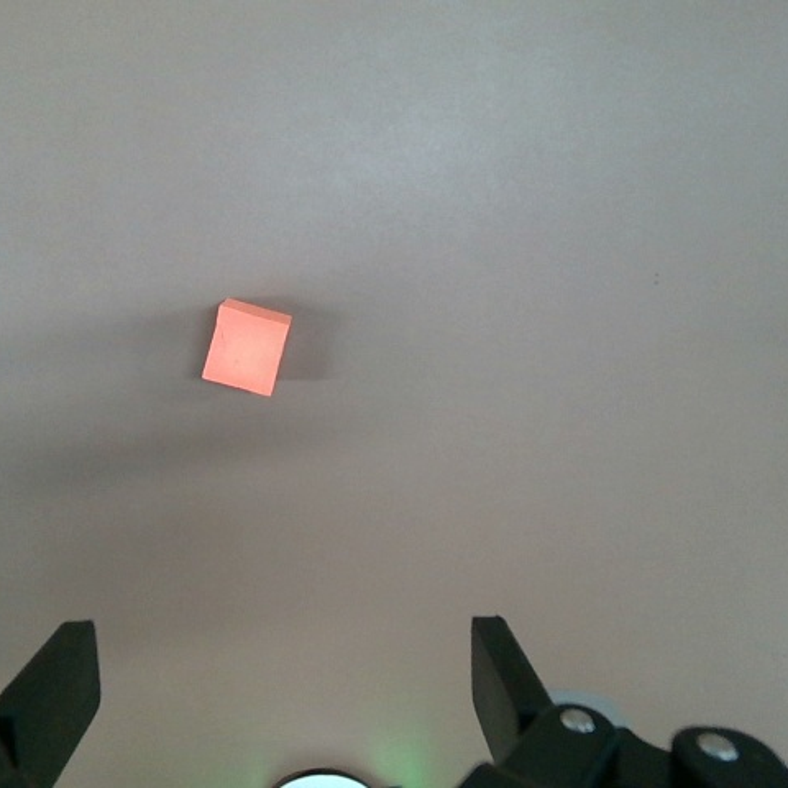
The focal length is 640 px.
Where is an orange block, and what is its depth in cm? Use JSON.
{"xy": [248, 340], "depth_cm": 51.8}
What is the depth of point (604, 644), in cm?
67.0
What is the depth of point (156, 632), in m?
0.66
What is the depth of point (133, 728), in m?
0.69
